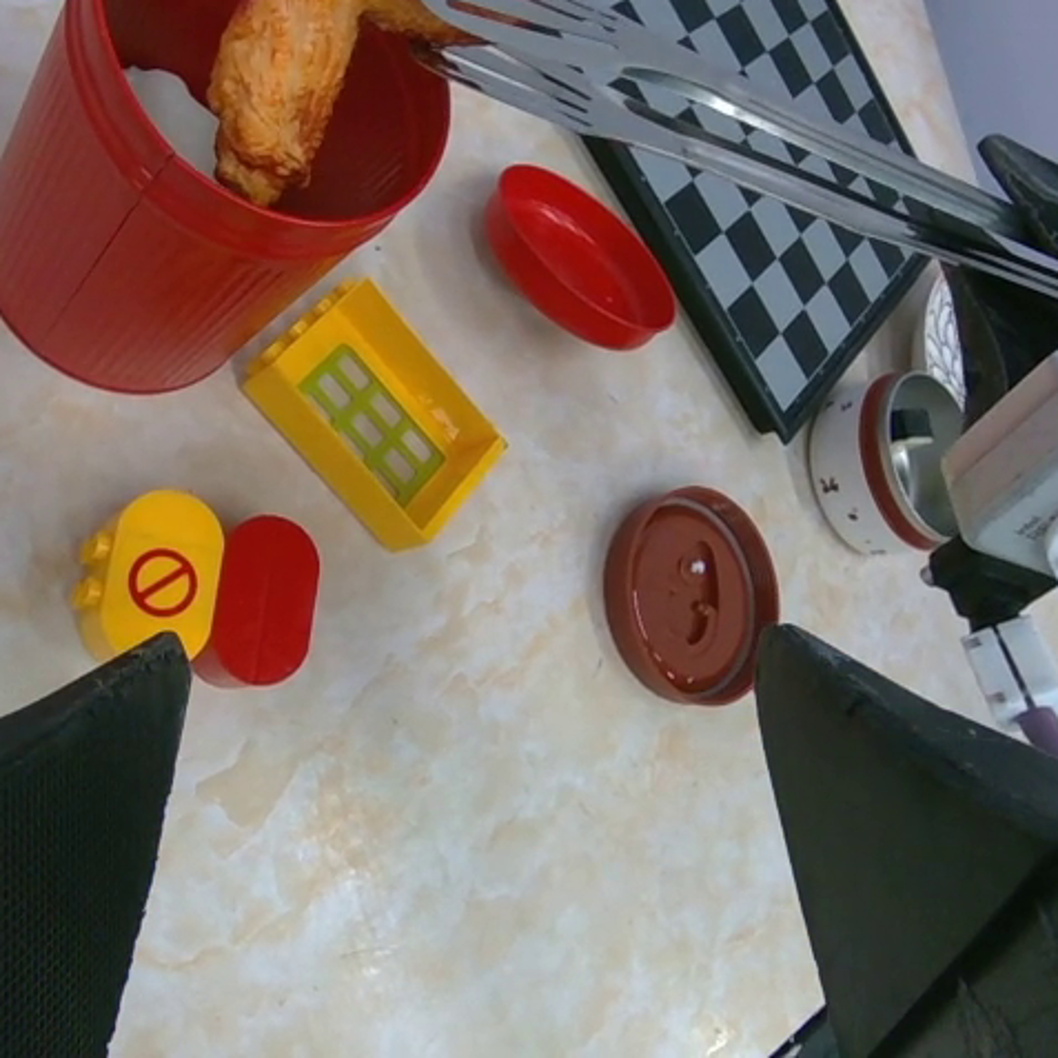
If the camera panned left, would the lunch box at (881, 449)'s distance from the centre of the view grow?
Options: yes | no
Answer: yes
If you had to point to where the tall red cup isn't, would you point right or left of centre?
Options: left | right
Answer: right
